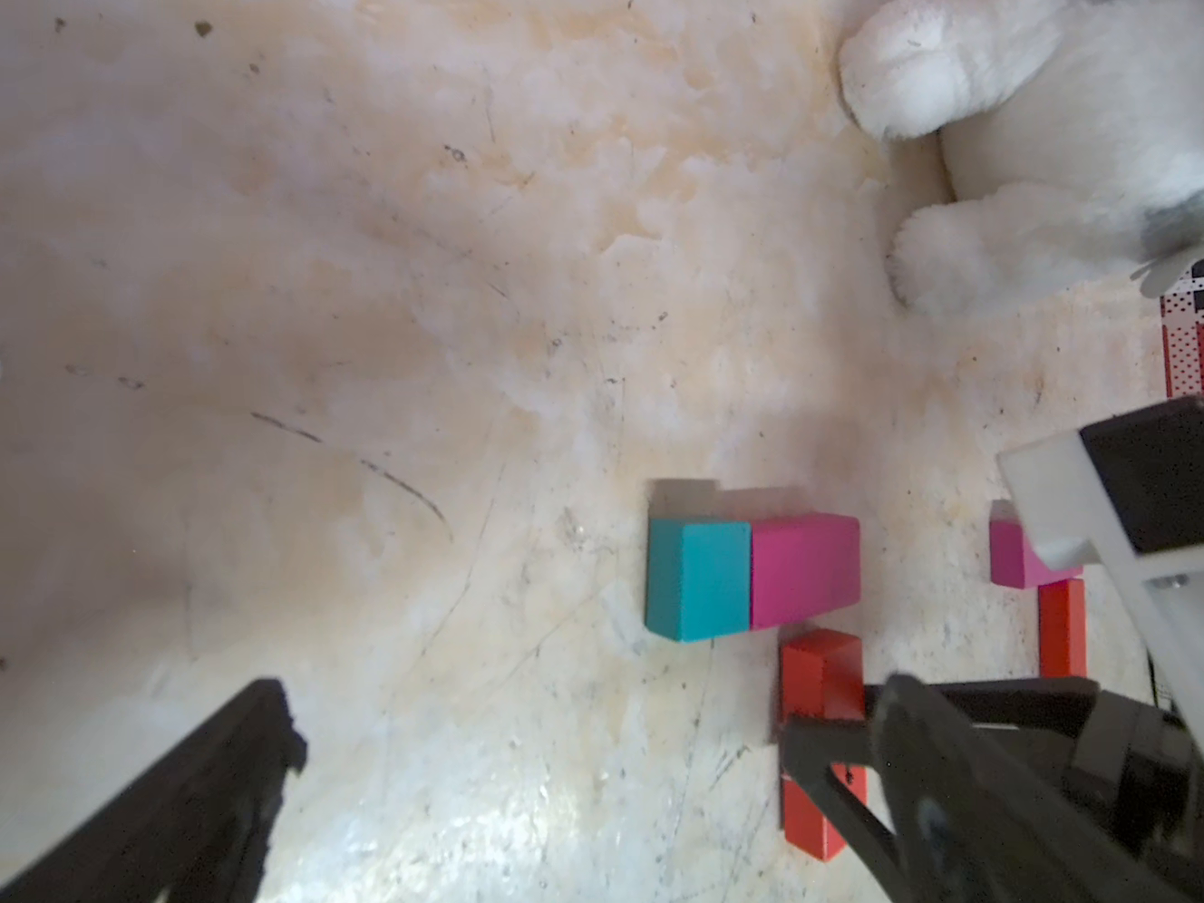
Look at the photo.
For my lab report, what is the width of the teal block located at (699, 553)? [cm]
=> Approximately 3.1 centimeters.
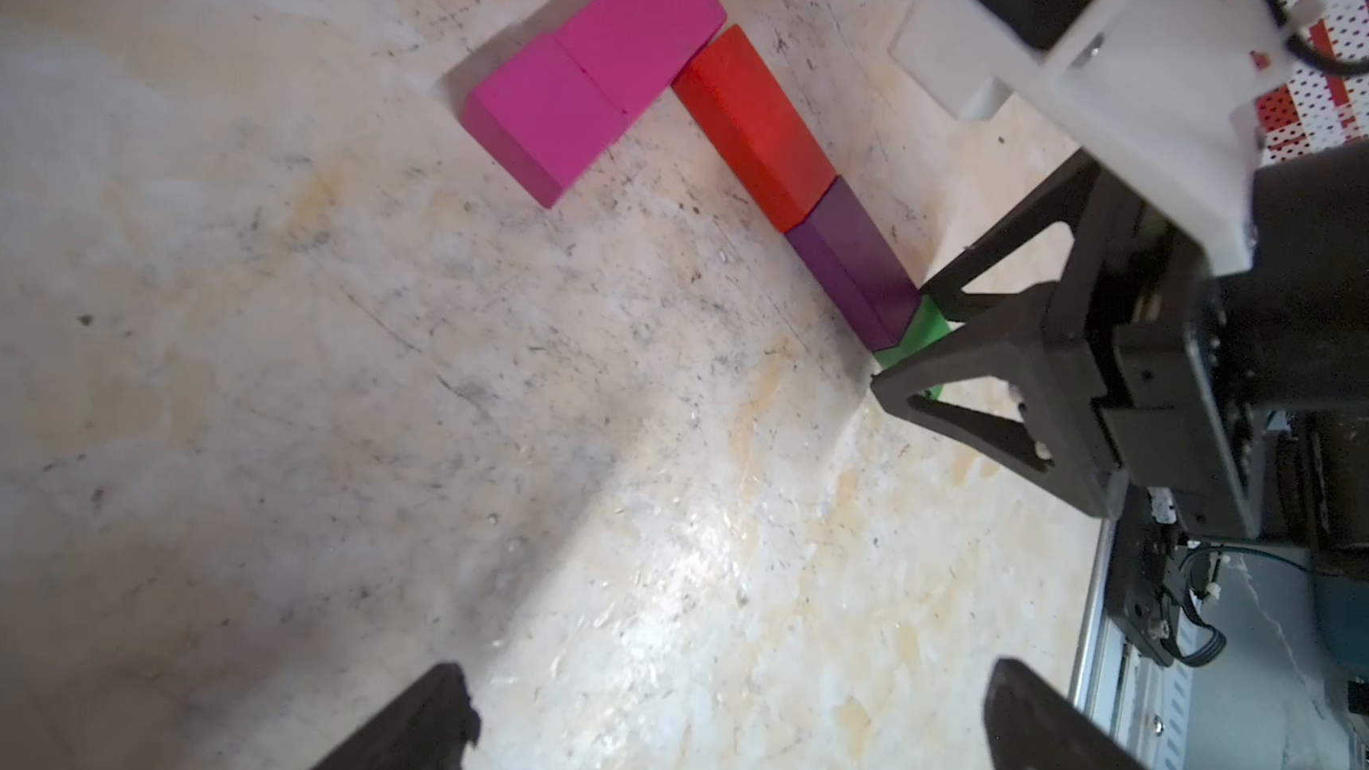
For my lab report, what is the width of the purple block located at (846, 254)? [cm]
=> Approximately 3.1 centimeters.
